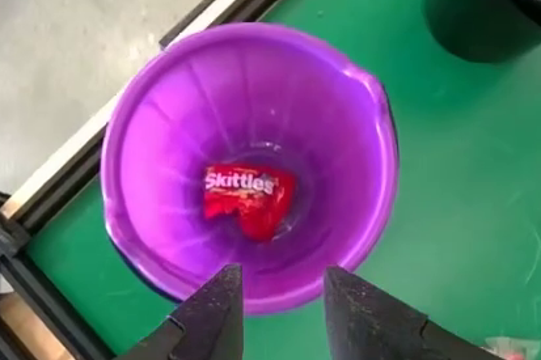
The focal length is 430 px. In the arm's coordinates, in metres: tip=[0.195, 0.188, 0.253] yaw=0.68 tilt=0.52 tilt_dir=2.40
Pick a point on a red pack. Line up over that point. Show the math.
Red pack: at (249, 190)
Spot straight below the gripper: (284, 281)
Error right in the picture ≈ -0.028 m
Error up in the picture ≈ 0.072 m
Picture right, in the arm's axes = (cos(yaw), sin(yaw)) = (cos(0.68), sin(0.68)) = (0.778, 0.629)
Picture up, in the arm's axes = (-sin(yaw), cos(yaw)) = (-0.629, 0.778)
Move = error right × picture right + error up × picture up = -0.028 × (0.778, 0.629) + 0.072 × (-0.629, 0.778) = (-0.067, 0.038) m
New position = tip + move = (0.195, 0.188) + (-0.067, 0.038) = (0.128, 0.226) m
Length of the move = √((-0.067)² + 0.038²) = 0.077 m
Already lined up (within 0.02 m)? 0.077 ≥ 0.02, so no
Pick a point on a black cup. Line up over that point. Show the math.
Black cup: at (497, 9)
Spot straight below the gripper: (284, 281)
Error right in the picture ≈ 0.146 m
Error up in the picture ≈ 0.179 m
Picture right, in the arm's axes = (cos(yaw), sin(yaw)) = (cos(0.68), sin(0.68)) = (0.778, 0.629)
Picture up, in the arm's axes = (-sin(yaw), cos(yaw)) = (-0.629, 0.778)
Move = error right × picture right + error up × picture up = 0.146 × (0.778, 0.629) + 0.179 × (-0.629, 0.778) = (0.001, 0.231) m
New position = tip + move = (0.195, 0.188) + (0.001, 0.231) = (0.196, 0.419) m
Length of the move = √(0.001² + 0.231²) = 0.231 m
Already lined up (within 0.02 m)? 0.231 ≥ 0.02, so no
